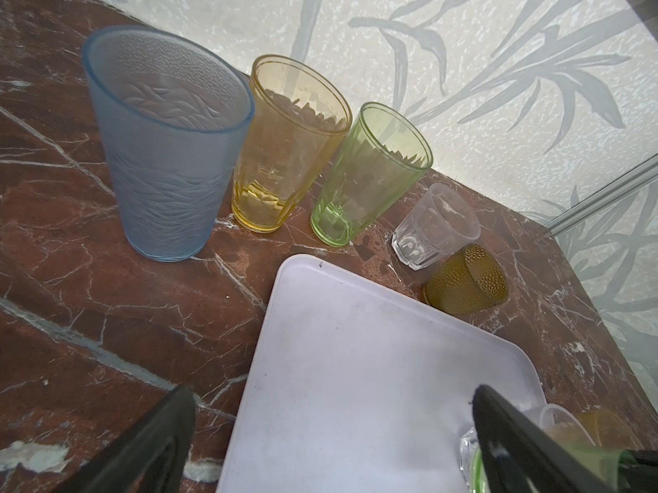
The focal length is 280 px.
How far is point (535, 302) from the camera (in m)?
0.519
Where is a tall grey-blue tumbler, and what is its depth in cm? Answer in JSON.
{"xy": [174, 103], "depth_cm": 20.0}
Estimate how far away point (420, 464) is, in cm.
25.0
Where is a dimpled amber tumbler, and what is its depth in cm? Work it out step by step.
Pixel: (467, 286)
Edge pixels: (436, 308), (498, 263)
Size in pixels = √((498 - 436)² + (308 - 263)²) = 77 px
True size ≈ 9.2 cm
Depth = focal length · true size / size in pixels = 280 · 9.2 / 77 = 33.5 cm
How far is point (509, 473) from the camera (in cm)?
7.9
